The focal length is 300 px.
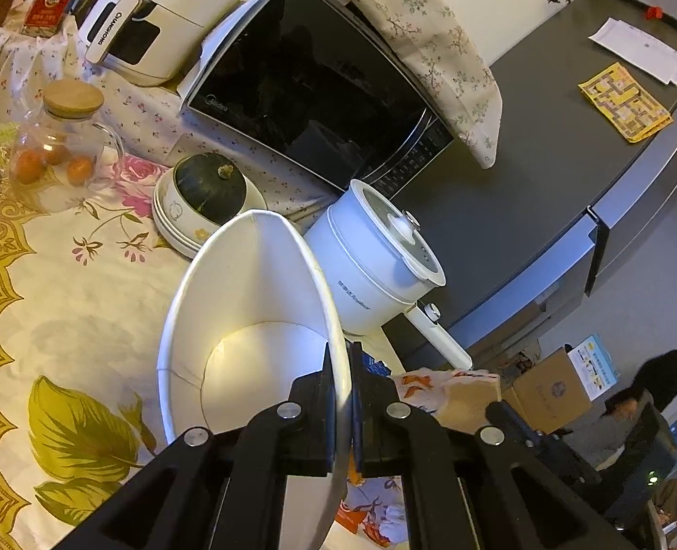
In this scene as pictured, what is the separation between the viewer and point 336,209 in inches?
18.14

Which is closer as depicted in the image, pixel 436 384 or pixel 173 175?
pixel 436 384

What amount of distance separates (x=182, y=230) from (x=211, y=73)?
0.229 m

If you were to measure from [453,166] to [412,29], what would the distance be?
0.461 metres

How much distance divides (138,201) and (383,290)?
1.256 ft

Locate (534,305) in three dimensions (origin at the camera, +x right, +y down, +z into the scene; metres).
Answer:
(0.448, 0.068, 0.573)

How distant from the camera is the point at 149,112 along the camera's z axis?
34.8cm

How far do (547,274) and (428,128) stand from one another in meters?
0.385

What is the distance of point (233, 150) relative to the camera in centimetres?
46.1

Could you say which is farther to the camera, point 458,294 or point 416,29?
point 458,294

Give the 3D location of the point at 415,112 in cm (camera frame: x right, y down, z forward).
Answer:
(13.8, -29.4, 46.9)

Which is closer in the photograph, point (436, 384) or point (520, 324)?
point (436, 384)

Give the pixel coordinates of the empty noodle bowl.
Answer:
[253, 327]

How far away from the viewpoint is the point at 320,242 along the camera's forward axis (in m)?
0.464

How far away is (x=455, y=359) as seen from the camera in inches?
21.98

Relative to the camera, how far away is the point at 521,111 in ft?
1.991

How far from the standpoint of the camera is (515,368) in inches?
82.27

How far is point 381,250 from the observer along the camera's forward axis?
40.9cm
